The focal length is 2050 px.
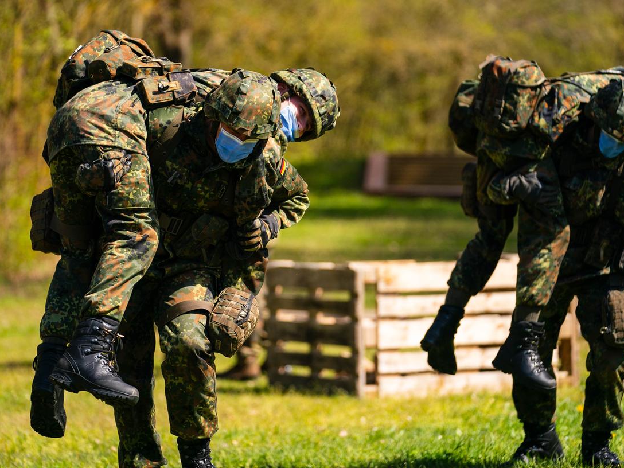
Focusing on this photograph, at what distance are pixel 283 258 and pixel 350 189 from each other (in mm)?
23599

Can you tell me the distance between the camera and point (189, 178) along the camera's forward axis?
930 cm

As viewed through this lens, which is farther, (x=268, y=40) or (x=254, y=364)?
(x=268, y=40)

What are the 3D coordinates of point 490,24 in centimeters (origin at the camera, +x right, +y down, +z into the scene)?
(676, -793, 7754)

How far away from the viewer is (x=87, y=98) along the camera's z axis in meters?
8.92

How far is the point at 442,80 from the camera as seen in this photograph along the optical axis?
73692mm

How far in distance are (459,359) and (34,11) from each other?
52.5ft

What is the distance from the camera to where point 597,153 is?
1037 cm

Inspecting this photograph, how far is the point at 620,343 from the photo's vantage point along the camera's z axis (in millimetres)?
10448

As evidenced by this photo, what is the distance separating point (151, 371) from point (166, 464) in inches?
53.6

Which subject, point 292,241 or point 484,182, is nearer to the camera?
point 484,182

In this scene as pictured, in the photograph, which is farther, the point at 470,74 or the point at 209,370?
the point at 470,74

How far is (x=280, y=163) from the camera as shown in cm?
970

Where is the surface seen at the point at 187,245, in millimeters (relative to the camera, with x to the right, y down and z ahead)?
(-573, 52, 9470)

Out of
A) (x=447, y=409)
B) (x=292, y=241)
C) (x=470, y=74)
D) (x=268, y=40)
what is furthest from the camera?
(x=470, y=74)

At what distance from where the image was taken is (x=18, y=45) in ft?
99.2

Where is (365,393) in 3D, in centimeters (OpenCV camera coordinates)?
(45, 134, 1720)

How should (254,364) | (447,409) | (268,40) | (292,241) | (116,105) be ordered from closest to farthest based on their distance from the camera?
(116,105)
(447,409)
(254,364)
(292,241)
(268,40)

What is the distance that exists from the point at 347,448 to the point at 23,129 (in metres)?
19.8

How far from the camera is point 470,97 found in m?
11.2

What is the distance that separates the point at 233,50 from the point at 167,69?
164 ft

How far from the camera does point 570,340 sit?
17330 millimetres

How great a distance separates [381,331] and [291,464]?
5465mm
